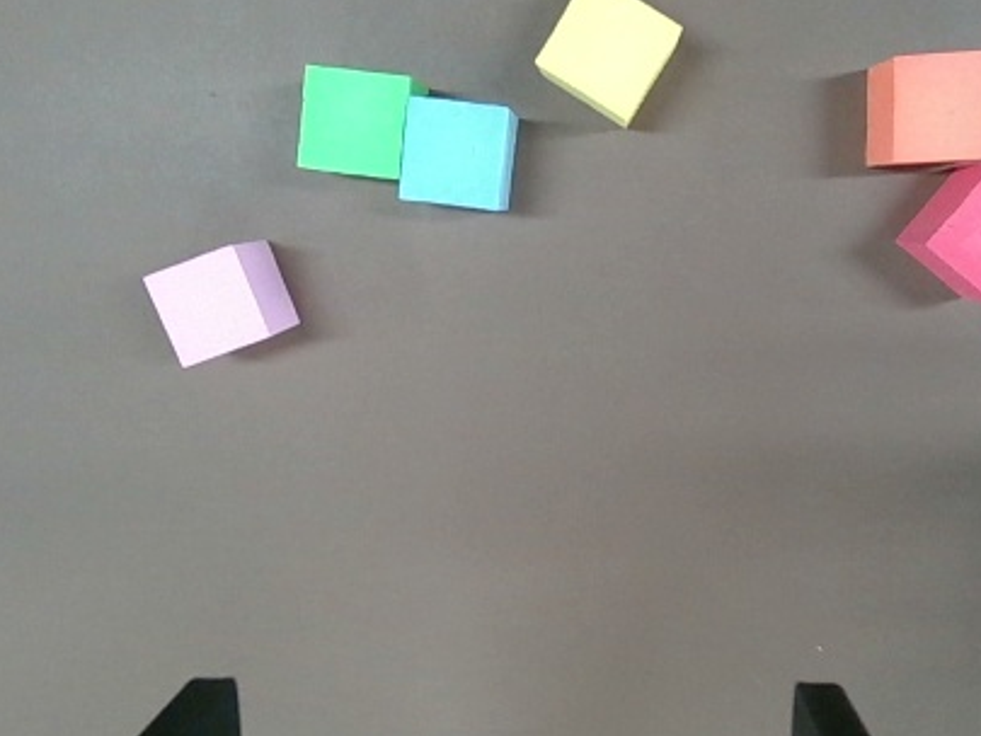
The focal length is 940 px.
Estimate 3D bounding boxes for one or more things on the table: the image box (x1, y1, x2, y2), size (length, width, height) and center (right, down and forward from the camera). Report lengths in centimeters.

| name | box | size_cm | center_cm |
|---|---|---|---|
| pink cube | [145, 240, 300, 368] | [6.9, 6.0, 6.1] | [-16.3, -4.4, 61.5] |

